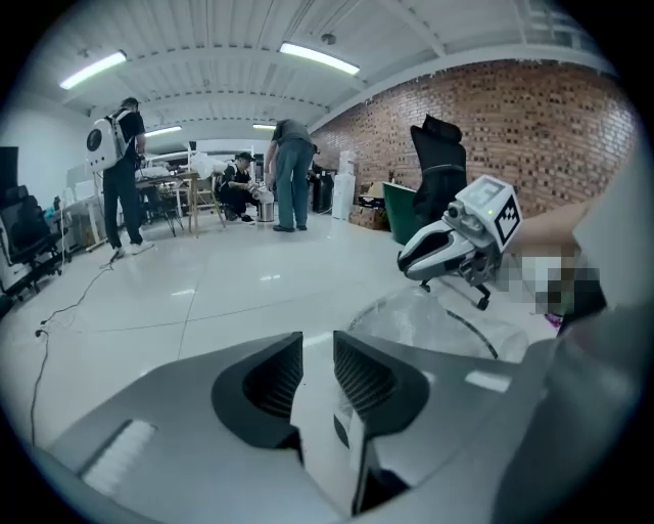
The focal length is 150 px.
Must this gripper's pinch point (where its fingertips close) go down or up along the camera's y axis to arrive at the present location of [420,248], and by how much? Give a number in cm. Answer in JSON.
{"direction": "up", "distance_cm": 7.2}

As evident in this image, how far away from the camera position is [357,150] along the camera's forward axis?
265.9 cm

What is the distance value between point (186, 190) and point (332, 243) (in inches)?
183.30

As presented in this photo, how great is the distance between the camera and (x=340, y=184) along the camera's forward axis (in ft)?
8.688

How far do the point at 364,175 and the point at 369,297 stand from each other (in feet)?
8.757

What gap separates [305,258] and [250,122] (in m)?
5.340

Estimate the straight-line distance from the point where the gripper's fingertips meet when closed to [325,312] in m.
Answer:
0.506

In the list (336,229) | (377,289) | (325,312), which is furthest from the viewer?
(336,229)

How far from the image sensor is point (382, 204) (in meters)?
2.053

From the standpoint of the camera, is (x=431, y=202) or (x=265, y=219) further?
(x=265, y=219)

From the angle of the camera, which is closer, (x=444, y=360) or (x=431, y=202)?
(x=444, y=360)

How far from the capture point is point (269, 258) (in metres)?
1.050

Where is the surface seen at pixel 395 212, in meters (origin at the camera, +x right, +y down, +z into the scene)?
(0.817, -0.523, 1.571)

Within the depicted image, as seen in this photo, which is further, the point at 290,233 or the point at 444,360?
the point at 290,233

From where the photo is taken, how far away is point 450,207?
7.58 inches

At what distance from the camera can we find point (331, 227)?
84.61 inches

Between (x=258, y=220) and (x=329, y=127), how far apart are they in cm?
317.1

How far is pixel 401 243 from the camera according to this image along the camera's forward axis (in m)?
1.661

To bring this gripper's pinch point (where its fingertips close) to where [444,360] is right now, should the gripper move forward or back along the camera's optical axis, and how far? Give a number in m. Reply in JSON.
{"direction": "back", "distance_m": 0.062}

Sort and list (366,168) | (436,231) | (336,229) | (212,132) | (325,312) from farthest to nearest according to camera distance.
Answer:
(212,132) → (366,168) → (336,229) → (325,312) → (436,231)

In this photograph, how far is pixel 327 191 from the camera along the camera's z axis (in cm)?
340.4

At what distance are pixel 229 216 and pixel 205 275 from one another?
2007 millimetres

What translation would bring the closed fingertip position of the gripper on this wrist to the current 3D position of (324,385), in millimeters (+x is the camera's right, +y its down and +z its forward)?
(-2, 267, 220)

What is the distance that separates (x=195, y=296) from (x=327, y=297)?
2.039 feet

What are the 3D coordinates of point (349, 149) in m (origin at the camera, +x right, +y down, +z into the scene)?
(0.588, -2.300, 2.814)

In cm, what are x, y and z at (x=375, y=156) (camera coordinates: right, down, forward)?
(93.1, -180.2, 231.4)

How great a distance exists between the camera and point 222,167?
1357 mm
